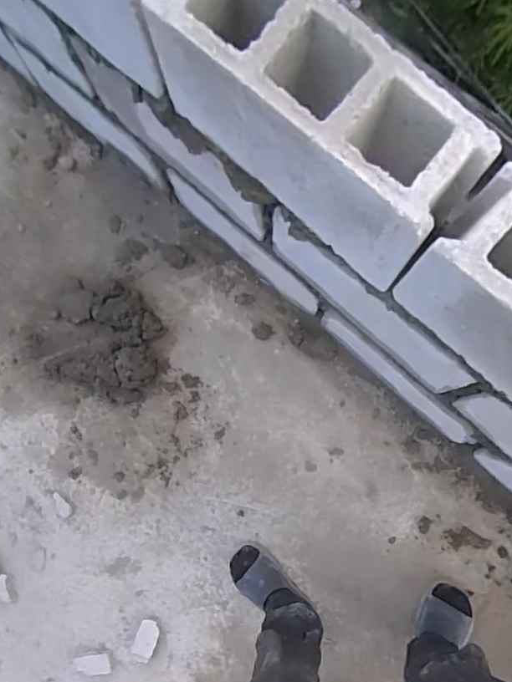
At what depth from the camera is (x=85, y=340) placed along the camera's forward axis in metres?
1.13

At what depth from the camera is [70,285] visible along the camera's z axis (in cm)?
117.4

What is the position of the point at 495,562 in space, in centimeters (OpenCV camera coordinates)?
(53.9, 50.3, 102.5)

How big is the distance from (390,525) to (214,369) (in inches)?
21.31

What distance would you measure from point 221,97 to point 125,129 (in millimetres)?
458

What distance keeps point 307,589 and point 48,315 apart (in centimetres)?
89.4

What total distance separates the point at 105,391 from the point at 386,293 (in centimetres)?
67.4

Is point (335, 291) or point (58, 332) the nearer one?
point (335, 291)

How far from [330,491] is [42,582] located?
0.72 meters

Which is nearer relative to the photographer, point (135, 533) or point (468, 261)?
point (468, 261)

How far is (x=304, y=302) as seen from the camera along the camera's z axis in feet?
3.49

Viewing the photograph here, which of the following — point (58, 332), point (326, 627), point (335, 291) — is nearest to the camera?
point (335, 291)

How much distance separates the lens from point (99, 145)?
124.7cm

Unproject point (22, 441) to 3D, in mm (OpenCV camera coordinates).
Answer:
(-567, 248, 1102)

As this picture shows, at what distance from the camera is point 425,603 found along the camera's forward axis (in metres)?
0.97

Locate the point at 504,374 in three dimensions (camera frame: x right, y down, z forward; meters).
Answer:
(0.314, 0.052, 0.635)

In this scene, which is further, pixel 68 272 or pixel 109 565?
pixel 68 272

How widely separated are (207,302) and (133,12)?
58.7 centimetres

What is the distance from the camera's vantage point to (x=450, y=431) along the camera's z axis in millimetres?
979

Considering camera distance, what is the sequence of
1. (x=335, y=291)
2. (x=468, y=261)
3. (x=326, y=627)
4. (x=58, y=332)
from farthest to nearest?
(x=58, y=332)
(x=326, y=627)
(x=335, y=291)
(x=468, y=261)

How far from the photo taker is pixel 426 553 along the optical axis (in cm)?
103.7

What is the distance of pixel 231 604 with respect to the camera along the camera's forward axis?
1021 millimetres

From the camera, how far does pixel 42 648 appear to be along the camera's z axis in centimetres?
97.9
